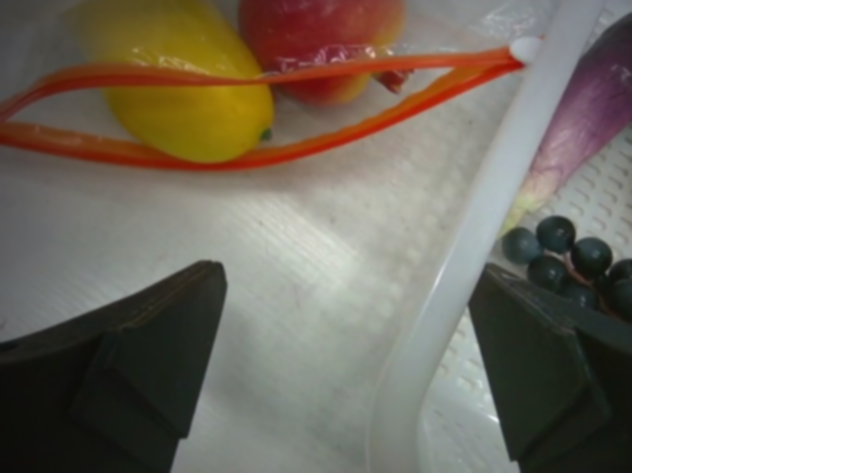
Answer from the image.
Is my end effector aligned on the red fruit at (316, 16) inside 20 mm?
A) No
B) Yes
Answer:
A
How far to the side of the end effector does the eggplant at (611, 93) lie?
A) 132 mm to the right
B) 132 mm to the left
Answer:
A
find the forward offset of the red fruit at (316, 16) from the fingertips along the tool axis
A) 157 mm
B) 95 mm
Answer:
B
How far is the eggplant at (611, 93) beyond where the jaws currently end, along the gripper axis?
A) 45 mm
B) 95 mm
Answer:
B
